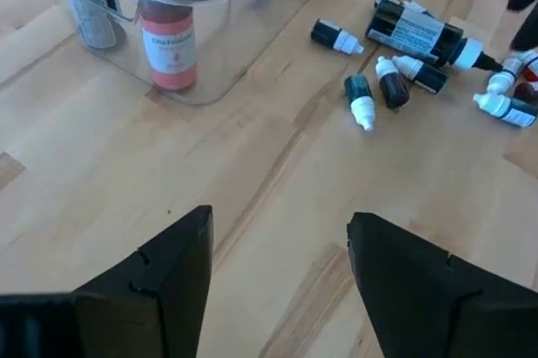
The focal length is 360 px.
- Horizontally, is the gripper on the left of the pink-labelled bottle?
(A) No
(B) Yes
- A
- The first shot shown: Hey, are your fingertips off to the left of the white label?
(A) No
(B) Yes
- A
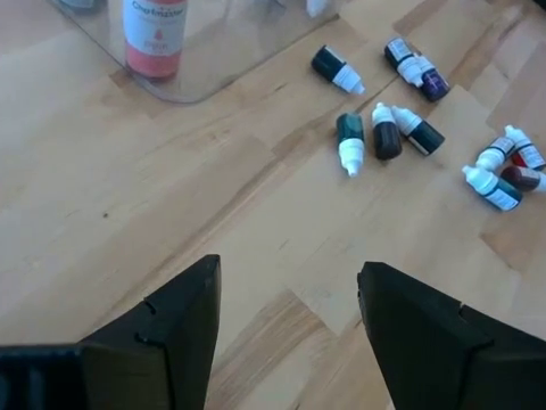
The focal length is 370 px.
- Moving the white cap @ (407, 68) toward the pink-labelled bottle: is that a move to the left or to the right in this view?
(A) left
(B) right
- A
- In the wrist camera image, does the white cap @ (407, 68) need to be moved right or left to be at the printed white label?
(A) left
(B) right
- A
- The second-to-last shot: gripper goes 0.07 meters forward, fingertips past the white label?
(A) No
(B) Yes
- A
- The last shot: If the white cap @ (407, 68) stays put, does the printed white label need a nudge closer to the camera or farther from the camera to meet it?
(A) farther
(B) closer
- A
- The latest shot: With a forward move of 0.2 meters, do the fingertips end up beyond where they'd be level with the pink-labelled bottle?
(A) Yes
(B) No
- A
